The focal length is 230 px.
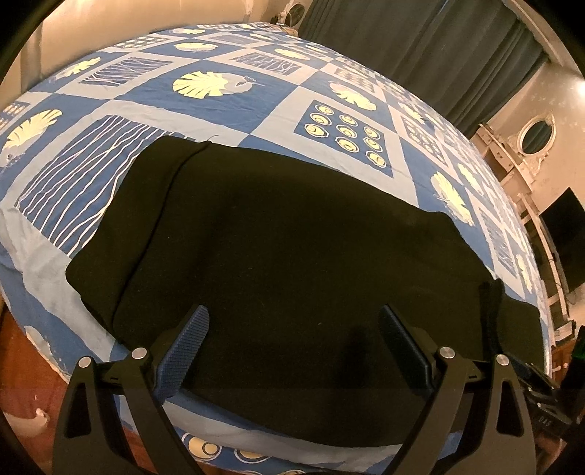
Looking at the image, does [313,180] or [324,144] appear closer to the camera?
[313,180]

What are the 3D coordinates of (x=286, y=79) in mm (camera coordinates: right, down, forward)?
(-13, -343, 374)

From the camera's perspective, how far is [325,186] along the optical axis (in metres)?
0.165

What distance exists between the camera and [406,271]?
0.170 metres

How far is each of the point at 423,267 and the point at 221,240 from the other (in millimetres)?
173

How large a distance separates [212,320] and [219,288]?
18 millimetres

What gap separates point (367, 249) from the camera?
6.34 inches

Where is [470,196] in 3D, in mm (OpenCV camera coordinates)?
(443, -119, 421)

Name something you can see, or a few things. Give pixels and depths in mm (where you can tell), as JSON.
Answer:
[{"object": "dark screen", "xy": [563, 238]}, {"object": "oval mirror", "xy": [538, 133]}, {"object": "wooden floor", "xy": [22, 347]}, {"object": "blue patterned bedsheet", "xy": [227, 110], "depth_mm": 242}]

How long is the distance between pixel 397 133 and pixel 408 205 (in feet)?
0.952

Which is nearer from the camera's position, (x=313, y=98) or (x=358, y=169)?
(x=358, y=169)

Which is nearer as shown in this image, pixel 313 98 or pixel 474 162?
pixel 313 98

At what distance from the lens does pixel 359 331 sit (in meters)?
0.128

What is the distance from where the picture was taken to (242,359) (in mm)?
103

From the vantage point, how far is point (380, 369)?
0.117 metres

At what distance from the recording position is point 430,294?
0.556ft

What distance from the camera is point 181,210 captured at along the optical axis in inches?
4.62

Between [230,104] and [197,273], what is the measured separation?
24.7 centimetres
